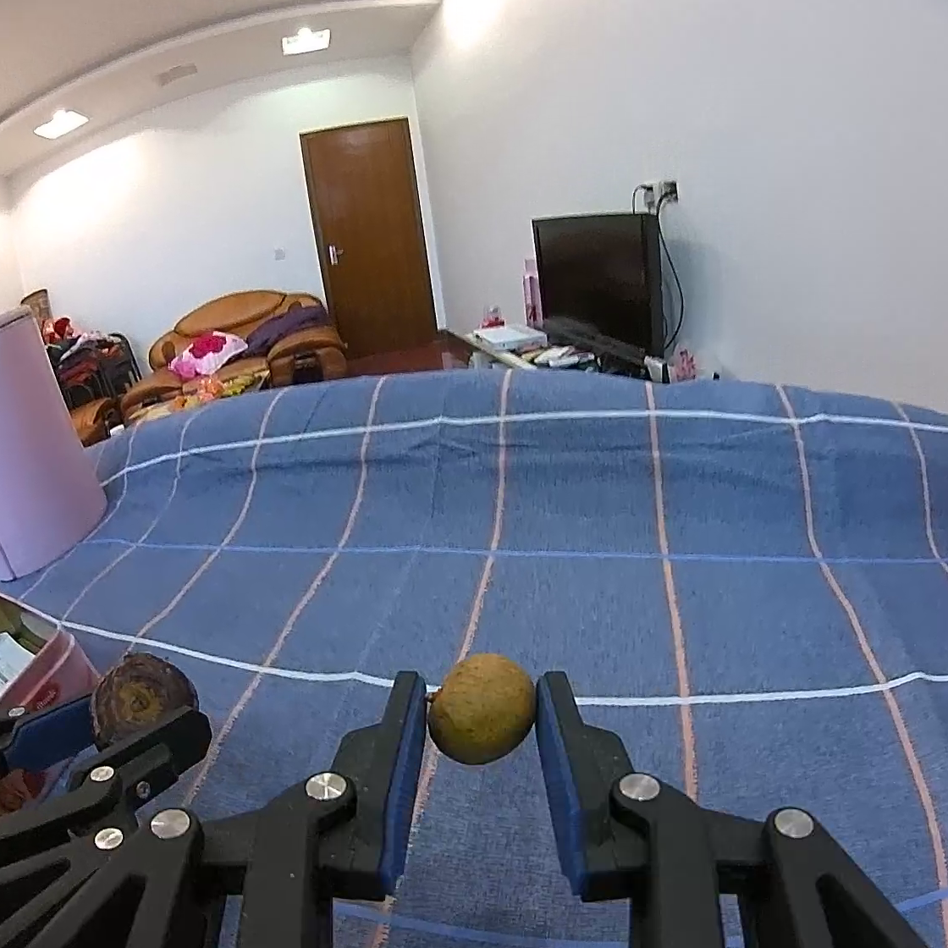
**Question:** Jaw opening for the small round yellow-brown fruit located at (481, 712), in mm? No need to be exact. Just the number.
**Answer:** 22

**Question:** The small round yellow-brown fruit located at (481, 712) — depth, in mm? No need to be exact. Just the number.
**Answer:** 109

